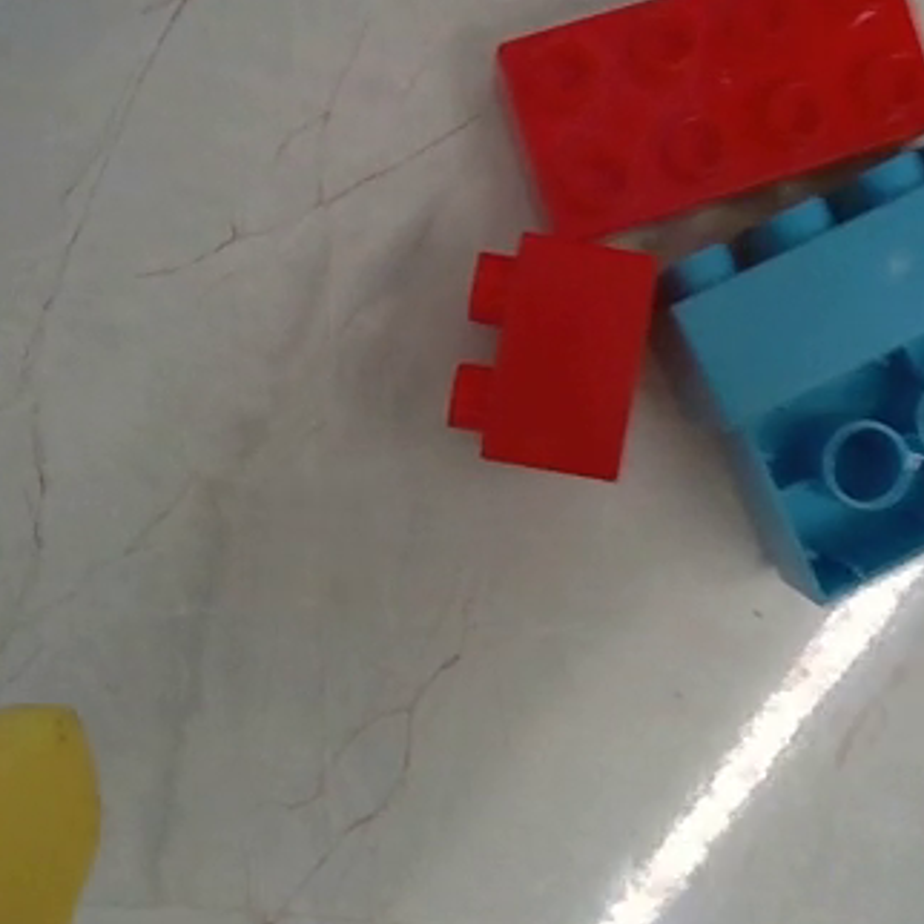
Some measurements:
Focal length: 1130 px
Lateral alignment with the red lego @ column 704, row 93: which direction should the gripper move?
Right
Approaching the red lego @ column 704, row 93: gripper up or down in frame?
Up
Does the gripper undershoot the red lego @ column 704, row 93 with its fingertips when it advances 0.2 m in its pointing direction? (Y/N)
N
